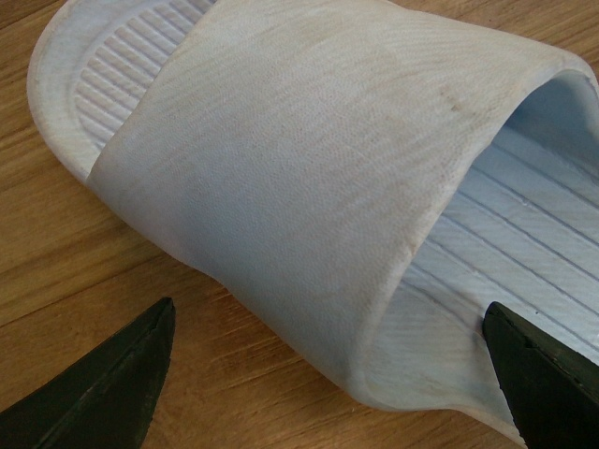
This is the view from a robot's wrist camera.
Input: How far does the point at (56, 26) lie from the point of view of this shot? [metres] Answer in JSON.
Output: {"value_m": 0.120}
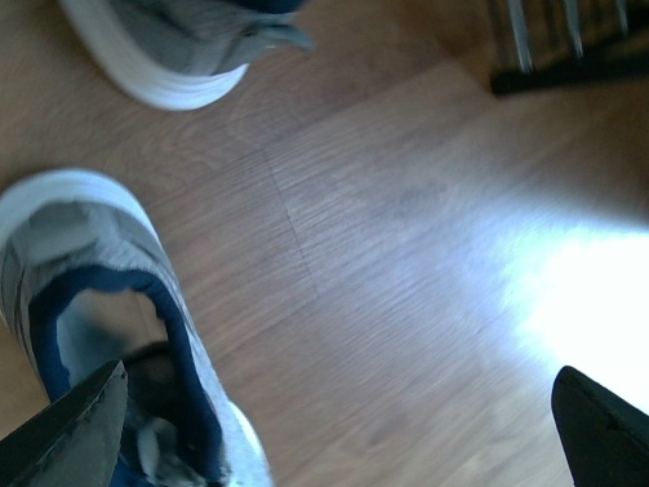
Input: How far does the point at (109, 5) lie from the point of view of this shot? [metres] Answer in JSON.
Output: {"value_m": 0.229}
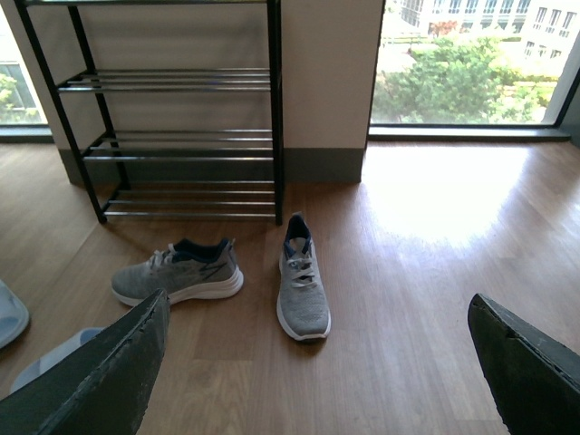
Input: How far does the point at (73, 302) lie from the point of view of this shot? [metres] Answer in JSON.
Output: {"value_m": 0.760}
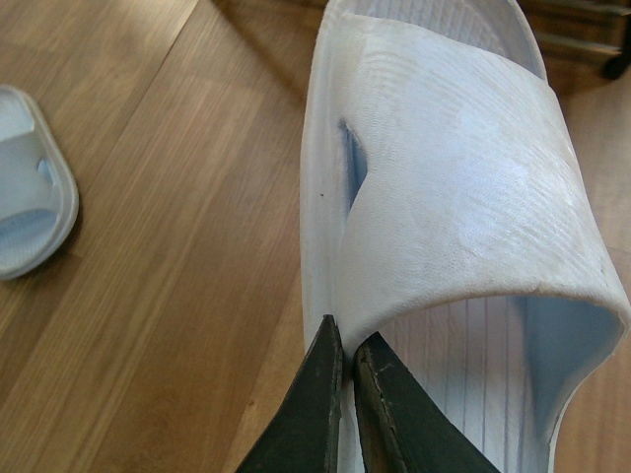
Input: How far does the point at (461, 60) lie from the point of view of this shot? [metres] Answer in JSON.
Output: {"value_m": 0.110}
